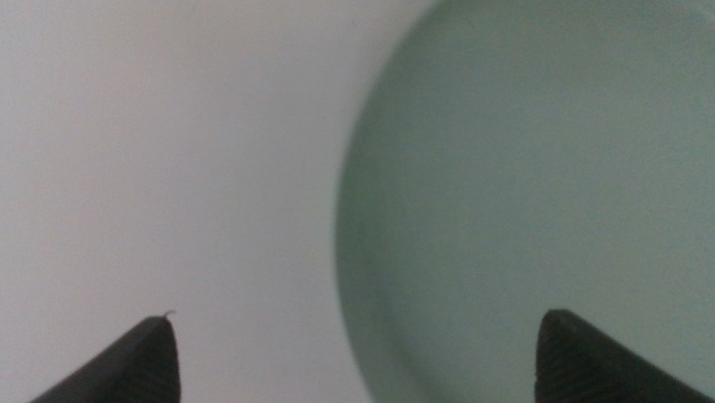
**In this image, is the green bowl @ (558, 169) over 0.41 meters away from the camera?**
no

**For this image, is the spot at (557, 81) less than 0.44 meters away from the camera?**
yes

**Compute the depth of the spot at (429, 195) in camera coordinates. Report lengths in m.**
~0.190 meters

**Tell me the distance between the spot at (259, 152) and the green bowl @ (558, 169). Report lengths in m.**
~0.097 meters

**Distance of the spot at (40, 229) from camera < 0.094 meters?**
no

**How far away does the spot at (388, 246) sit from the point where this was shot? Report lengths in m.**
~0.188 meters

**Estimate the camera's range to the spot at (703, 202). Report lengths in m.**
~0.203 meters

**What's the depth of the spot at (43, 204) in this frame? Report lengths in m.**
~0.174 meters

